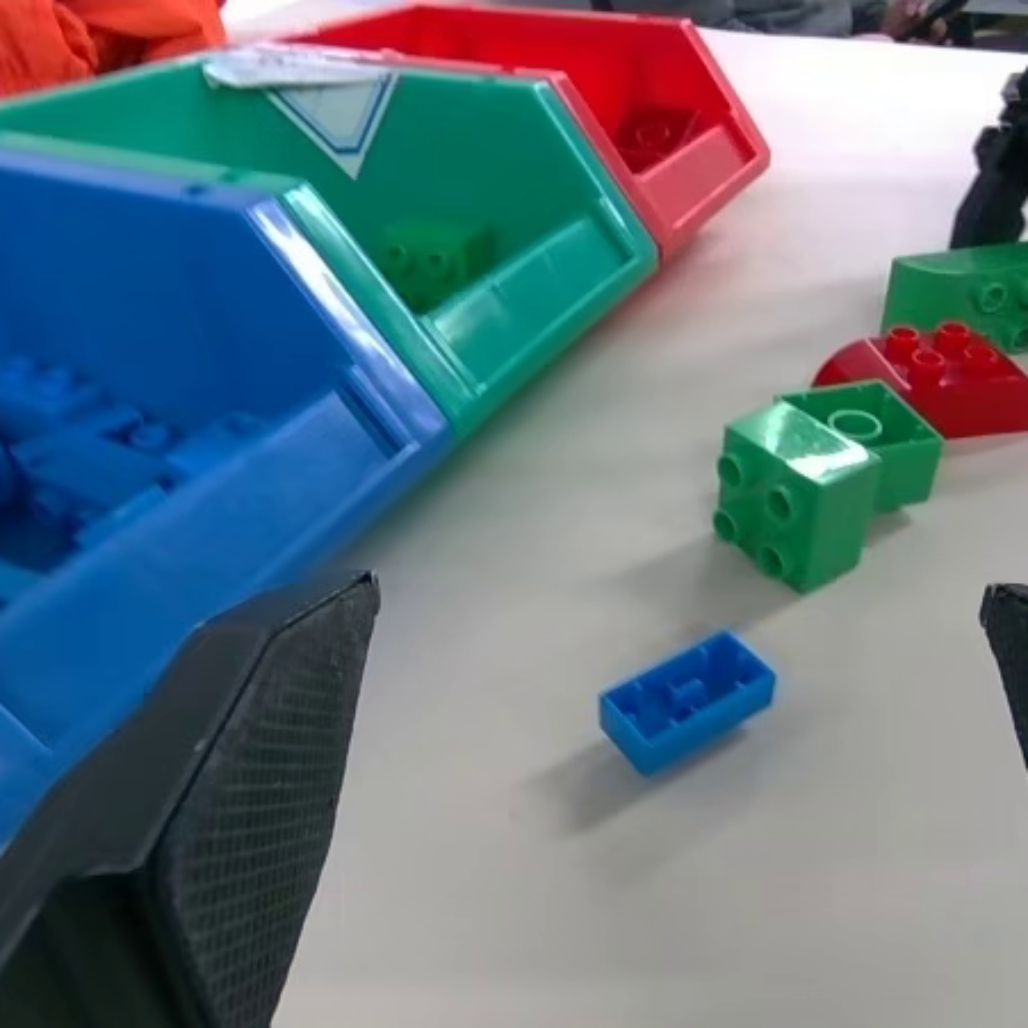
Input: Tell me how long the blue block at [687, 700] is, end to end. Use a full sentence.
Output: Measured along its longest side, the blue block at [687, 700] is about 3.3 cm.
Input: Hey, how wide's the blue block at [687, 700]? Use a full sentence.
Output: The blue block at [687, 700] is approximately 1.8 cm in width.
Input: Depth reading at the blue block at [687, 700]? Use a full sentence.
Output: In this image, the depth of the blue block at [687, 700] is roughly 17.2 cm.
